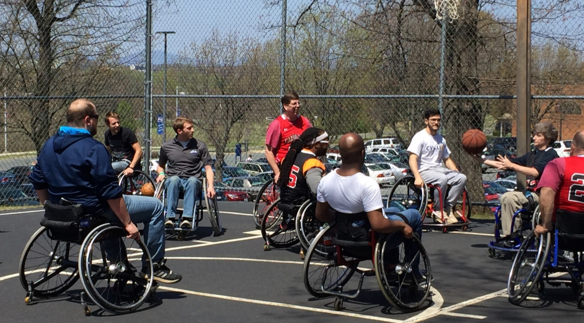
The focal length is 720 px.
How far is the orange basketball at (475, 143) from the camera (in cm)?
830.5
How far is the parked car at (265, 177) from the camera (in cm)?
1362.5
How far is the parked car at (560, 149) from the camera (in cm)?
1142.2
